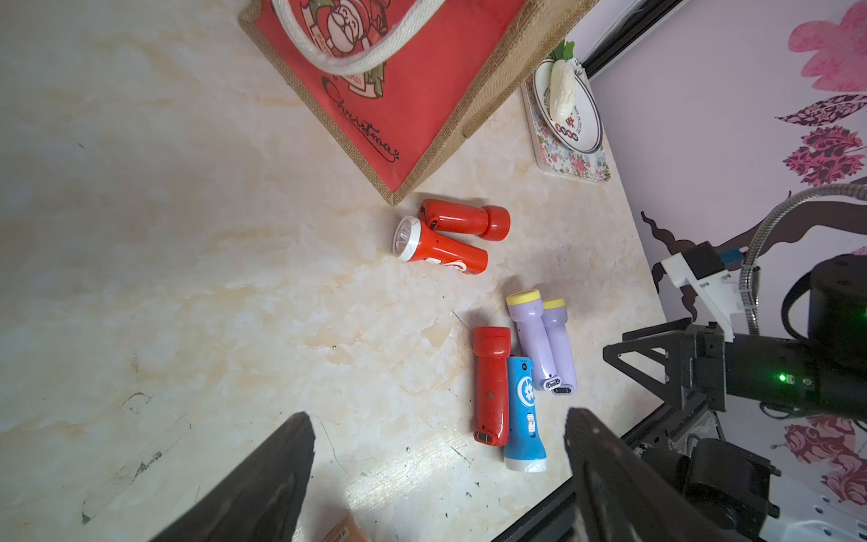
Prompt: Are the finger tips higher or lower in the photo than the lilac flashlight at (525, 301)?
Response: lower

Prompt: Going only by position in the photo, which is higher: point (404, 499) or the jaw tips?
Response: the jaw tips

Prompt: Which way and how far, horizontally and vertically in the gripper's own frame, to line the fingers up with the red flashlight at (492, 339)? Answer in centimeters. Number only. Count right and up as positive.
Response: (6.5, -15.0)

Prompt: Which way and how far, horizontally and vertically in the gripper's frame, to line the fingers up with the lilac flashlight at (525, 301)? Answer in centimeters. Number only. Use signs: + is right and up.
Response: (11.5, -13.6)

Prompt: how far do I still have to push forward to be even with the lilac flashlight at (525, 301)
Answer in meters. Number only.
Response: 0.268

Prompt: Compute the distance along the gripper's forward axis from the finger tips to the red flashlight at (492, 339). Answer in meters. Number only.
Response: 0.215

